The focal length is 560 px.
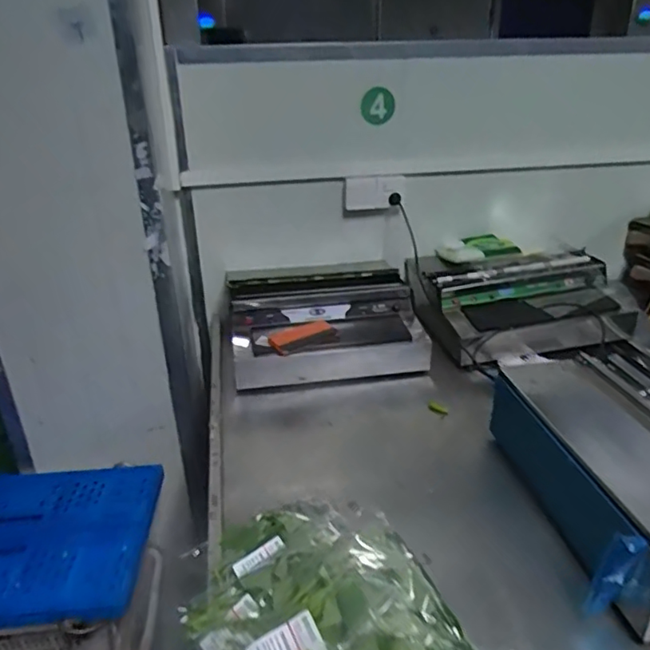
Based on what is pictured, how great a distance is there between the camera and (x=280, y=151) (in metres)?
1.522

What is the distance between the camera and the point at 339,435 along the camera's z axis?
1225 millimetres

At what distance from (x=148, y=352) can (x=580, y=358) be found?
0.960 metres

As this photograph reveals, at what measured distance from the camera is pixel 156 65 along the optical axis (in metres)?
1.260

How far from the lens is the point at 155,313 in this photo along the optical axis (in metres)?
1.278

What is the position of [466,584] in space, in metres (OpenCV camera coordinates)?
(0.221, 0.404, 0.871)

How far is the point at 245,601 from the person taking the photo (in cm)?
72.1

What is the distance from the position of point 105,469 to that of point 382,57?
1.261 meters

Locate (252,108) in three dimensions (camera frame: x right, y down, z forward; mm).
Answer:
(-186, -557, 1434)

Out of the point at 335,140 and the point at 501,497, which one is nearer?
the point at 501,497

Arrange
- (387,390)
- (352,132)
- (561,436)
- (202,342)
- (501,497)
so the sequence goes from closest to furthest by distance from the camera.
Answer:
(561,436) < (501,497) < (387,390) < (352,132) < (202,342)

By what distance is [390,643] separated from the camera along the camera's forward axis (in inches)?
20.19

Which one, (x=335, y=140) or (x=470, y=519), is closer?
(x=470, y=519)

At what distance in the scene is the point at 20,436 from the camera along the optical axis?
4.540 ft

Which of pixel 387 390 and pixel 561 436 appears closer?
pixel 561 436

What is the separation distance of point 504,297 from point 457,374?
27.4cm

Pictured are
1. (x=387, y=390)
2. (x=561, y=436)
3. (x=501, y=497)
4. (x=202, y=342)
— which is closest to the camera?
(x=561, y=436)

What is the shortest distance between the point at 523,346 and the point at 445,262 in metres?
0.335

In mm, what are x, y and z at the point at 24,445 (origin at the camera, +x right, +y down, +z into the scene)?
(-756, 304, 1403)

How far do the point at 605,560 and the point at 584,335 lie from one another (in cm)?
82.4

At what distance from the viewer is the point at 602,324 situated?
4.759 ft

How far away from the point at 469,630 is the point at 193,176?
120.8 cm

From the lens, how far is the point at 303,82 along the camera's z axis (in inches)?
56.95
